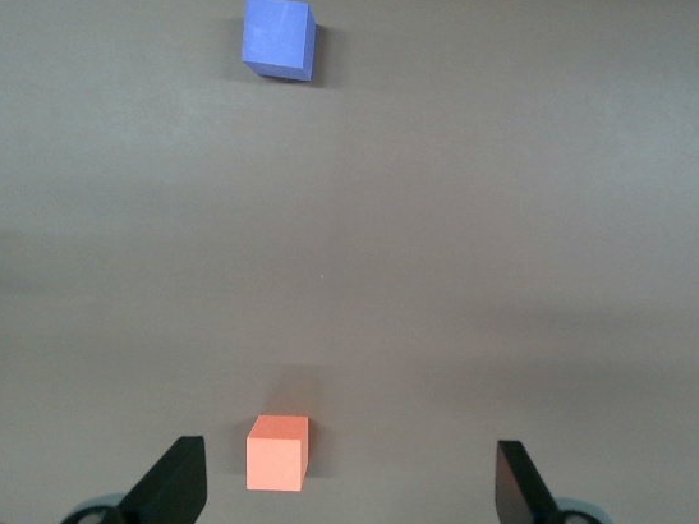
Q1. Would you say the orange block @ (277, 439) is to the left of my fingertips? (Y/N)
A1. Y

Q2. would sliding the blue block @ (277, 24) to the right take it further from the gripper? (Y/N)
A2. N

Q3. If the robot picked up the orange block @ (277, 439) and carried it over to the blue block @ (277, 24), would it move up or down in the image?
A3. Up

